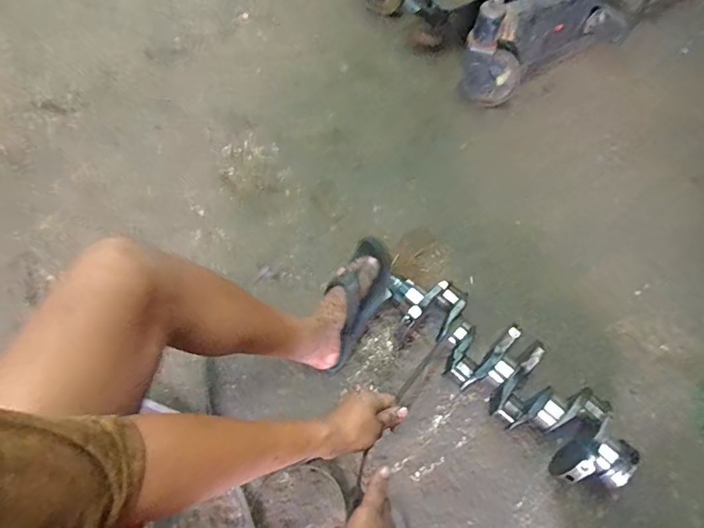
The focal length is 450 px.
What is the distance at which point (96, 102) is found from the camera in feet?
4.058

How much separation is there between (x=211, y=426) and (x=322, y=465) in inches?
18.36

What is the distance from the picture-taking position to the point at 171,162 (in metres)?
1.137

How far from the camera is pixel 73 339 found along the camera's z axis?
39.8 cm

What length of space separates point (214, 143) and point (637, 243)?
104.0 cm

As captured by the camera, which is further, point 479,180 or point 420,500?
point 479,180

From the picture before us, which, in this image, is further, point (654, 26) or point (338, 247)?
point (654, 26)

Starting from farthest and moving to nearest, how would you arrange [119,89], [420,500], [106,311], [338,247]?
[119,89], [338,247], [420,500], [106,311]

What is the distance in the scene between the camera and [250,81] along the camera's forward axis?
1275 millimetres

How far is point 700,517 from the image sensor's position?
79.4cm

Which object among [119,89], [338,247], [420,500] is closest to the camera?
[420,500]

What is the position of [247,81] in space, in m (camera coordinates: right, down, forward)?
(-0.296, -0.521, 1.281)

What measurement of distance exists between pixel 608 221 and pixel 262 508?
0.957 metres

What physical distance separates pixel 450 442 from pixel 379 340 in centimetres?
23.3

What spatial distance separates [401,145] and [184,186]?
0.543 m

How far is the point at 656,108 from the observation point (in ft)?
3.978

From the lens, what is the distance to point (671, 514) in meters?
0.794

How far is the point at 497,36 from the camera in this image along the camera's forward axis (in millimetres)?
1030

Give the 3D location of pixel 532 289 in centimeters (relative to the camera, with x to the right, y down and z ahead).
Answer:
(39.8, 5.6, 99.1)

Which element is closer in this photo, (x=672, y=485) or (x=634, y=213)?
(x=672, y=485)

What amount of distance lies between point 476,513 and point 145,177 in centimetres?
104.2

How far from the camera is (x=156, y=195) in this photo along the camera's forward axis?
109.6cm

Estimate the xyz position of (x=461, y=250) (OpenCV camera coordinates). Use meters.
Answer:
(0.251, -0.031, 1.029)
